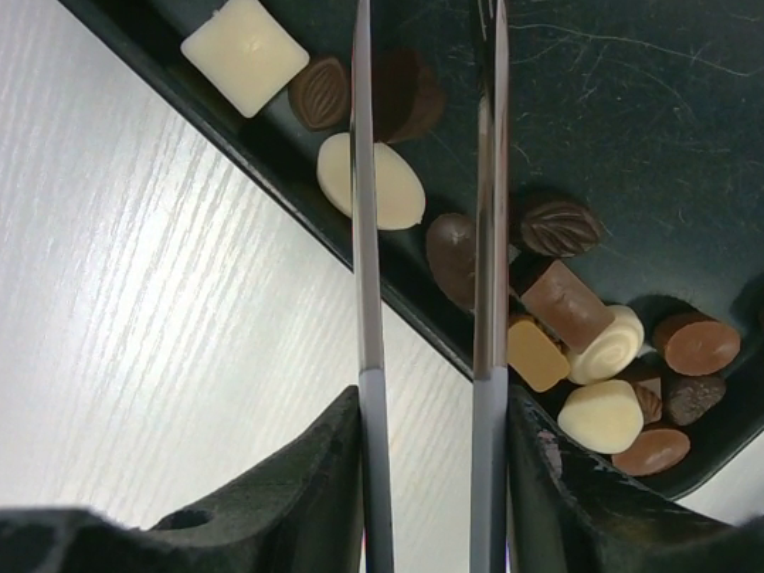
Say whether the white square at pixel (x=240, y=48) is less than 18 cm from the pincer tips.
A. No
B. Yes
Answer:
B
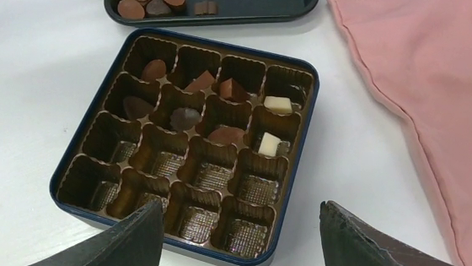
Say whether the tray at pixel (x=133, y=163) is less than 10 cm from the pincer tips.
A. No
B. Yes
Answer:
A
